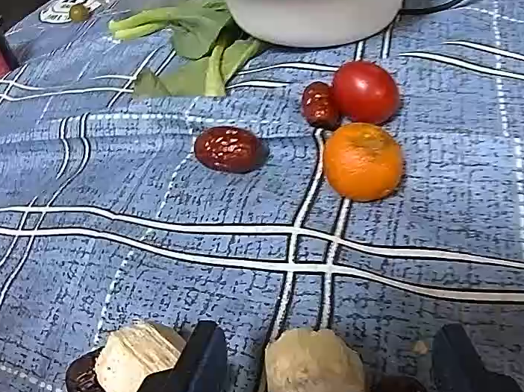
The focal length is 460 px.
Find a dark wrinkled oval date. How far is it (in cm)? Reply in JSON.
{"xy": [223, 147], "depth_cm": 20.0}
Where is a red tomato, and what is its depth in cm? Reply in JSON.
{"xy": [364, 89], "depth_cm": 20.4}
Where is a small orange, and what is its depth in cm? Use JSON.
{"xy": [364, 160], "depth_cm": 17.2}
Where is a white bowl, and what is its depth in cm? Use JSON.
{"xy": [298, 16], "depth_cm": 24.0}
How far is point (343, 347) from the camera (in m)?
0.122
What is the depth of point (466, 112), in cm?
21.5
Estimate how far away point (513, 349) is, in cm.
13.4
